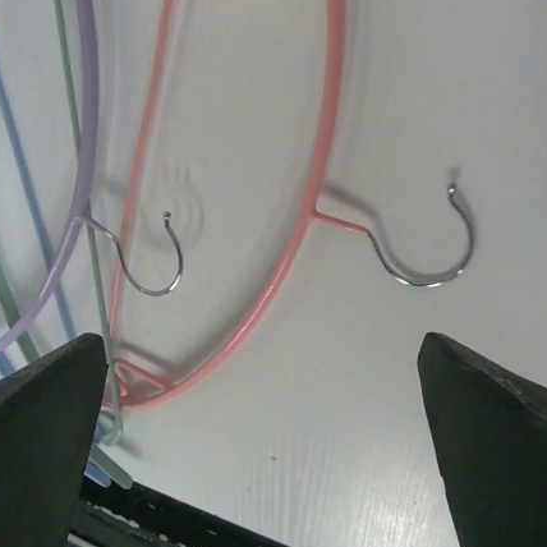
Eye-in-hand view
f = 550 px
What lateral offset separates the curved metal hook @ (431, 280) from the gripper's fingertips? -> right by 8.5 cm
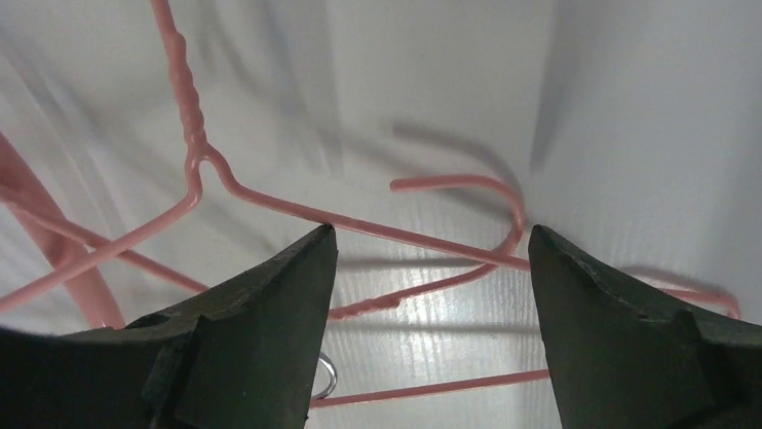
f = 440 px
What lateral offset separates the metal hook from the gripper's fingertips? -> left by 5.6 cm
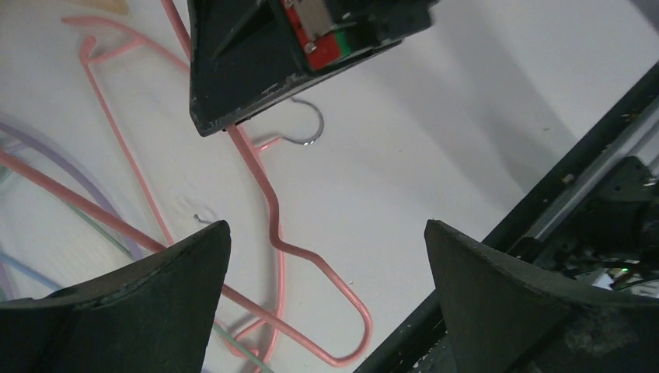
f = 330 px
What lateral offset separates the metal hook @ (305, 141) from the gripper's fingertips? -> left by 2.5 cm
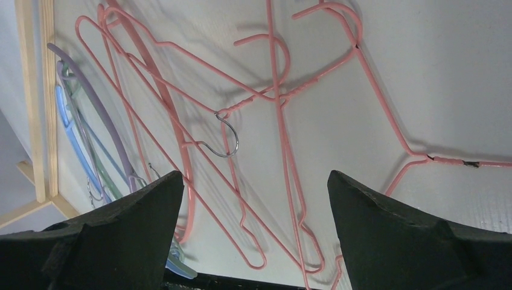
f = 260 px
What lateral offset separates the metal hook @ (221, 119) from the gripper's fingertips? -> left by 4.1 cm
